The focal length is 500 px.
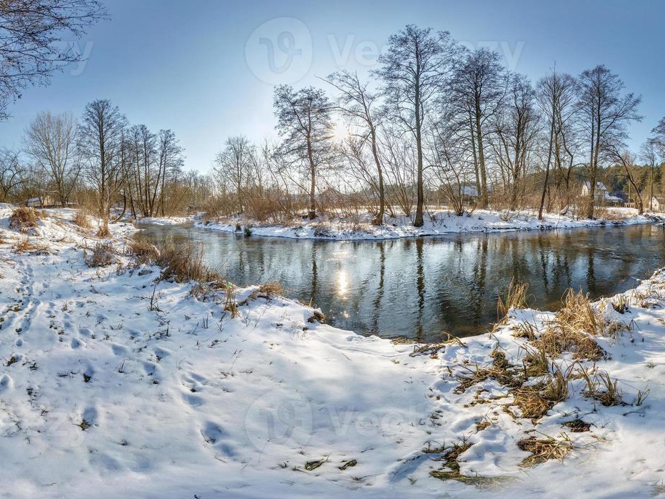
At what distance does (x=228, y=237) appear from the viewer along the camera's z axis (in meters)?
25.6

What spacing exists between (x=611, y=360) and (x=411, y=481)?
9.53 feet

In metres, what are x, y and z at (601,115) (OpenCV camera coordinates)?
(18.34, -9.10, 30.18)

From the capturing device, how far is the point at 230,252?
18864 mm

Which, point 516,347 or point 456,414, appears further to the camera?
point 516,347

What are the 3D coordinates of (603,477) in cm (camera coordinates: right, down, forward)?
(176, 147, 299)

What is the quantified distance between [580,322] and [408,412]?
8.66 ft

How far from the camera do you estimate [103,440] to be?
4.24 metres

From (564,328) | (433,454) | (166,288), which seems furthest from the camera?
(166,288)

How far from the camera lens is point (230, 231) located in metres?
29.6

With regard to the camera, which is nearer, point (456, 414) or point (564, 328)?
point (456, 414)

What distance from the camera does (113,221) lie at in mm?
36061

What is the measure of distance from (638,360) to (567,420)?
1.66 m

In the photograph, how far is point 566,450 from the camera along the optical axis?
11.0 feet

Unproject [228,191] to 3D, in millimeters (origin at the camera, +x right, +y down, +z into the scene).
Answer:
(-7976, -5034, 44171)

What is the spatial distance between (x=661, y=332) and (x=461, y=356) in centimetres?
257

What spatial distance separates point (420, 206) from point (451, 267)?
11.3 meters

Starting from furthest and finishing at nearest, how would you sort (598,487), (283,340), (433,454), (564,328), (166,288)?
(166,288)
(283,340)
(564,328)
(433,454)
(598,487)

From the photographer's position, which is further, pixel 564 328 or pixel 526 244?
pixel 526 244

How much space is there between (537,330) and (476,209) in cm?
2663

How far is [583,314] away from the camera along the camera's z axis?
5656mm

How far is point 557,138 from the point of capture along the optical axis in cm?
3149

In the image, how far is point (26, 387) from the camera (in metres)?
5.17
